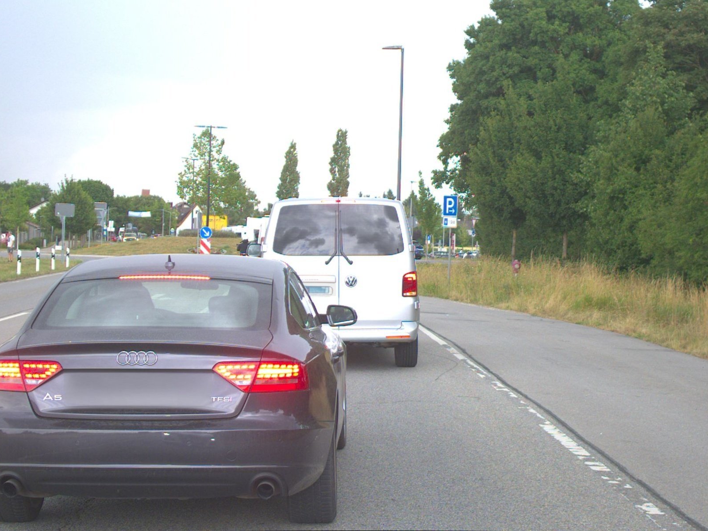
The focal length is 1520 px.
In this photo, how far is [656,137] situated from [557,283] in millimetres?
5760

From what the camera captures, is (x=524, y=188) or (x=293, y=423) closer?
(x=293, y=423)

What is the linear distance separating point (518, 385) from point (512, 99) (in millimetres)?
54830

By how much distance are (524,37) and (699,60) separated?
18.9 m

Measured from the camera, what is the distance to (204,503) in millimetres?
6981

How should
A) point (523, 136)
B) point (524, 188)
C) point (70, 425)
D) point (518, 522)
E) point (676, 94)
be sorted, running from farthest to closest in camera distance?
1. point (523, 136)
2. point (524, 188)
3. point (676, 94)
4. point (518, 522)
5. point (70, 425)

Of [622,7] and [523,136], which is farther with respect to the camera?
[622,7]

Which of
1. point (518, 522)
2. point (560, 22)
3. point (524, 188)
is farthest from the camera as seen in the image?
point (560, 22)

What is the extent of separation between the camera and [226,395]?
7012mm

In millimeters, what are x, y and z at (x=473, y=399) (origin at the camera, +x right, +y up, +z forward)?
(1120, -1253, 14268)

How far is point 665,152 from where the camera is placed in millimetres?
41774

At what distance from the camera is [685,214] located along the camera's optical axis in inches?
1432

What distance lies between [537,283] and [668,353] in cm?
1783

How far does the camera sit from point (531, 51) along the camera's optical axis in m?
69.4

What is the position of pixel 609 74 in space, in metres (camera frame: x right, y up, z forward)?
(11.34, 8.46, 67.39)

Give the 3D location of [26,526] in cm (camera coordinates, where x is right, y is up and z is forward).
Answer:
(-158, -125, 734)

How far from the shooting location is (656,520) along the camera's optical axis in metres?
8.28

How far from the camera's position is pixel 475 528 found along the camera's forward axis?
800 cm

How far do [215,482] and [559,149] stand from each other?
149 ft

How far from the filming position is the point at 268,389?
23.2 ft

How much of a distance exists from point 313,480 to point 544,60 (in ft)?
208

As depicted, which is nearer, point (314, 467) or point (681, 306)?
point (314, 467)

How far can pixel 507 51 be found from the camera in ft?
230
